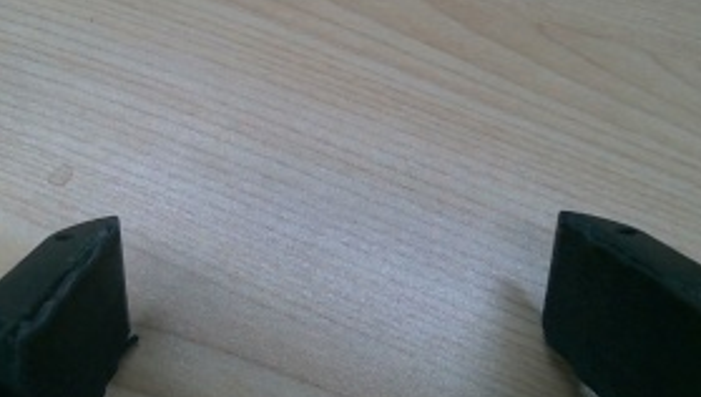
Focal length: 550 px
Estimate the distance between the camera and the surface at (398, 64).
A) 13.6 cm
B) 8.0 cm
A) 13.6 cm

I'd like the distance from the camera to the surface at (574, 69).
A) 7.1 cm
B) 14.0 cm
C) 27.6 cm
D) 3.6 cm
B) 14.0 cm

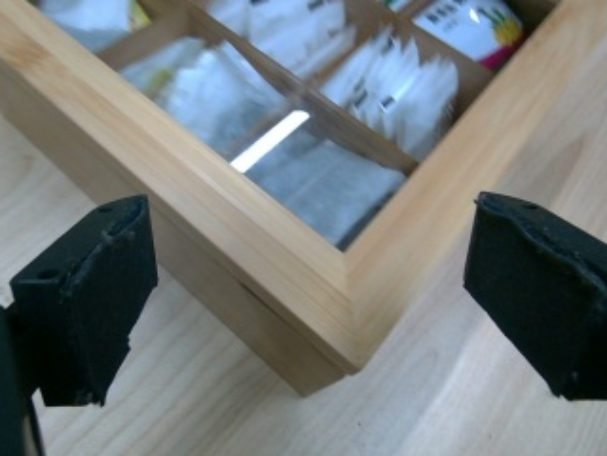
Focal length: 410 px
Estimate the distance between the camera and the surface at (579, 265).
A) 5.1 cm
B) 7.4 cm
B) 7.4 cm

I'd like the distance from the camera to the surface at (73, 152).
A) 17.3 cm
B) 10.7 cm
C) 45.1 cm
D) 28.0 cm
A) 17.3 cm

